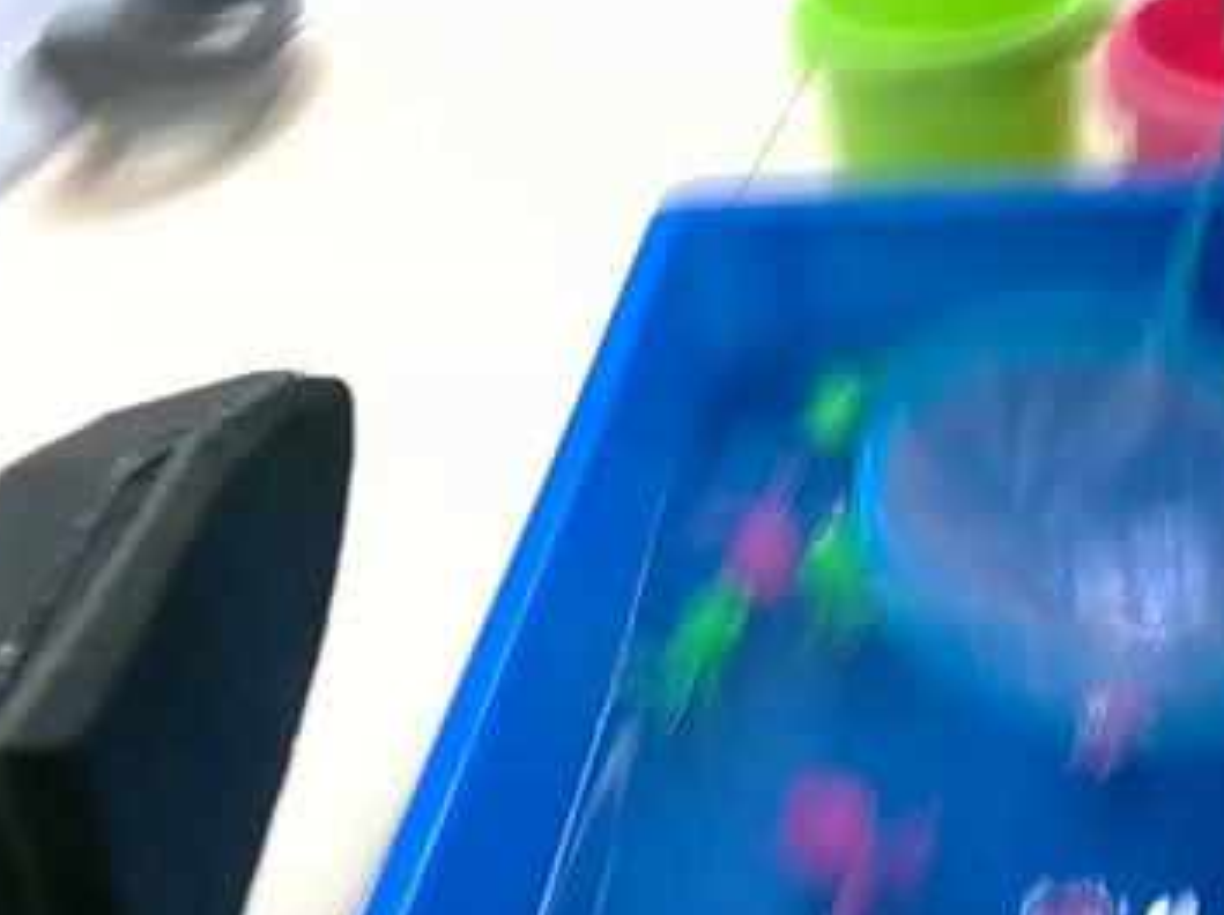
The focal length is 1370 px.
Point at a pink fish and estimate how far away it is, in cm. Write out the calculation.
Pixel: (858, 864)
Endpoints: (780, 848), (905, 900)
Size in pixels = sqrt((905 - 780)**2 + (900 - 848)**2) = 135 px
True size ~ 3.0 cm
Distance from the camera = focal length * true size / size in pixels = 1370 * 3.0 / 135 = 30.4 cm
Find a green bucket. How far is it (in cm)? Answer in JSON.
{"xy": [941, 84], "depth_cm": 44.2}
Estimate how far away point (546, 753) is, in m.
0.304
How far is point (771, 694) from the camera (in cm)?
33.5
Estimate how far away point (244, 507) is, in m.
0.076
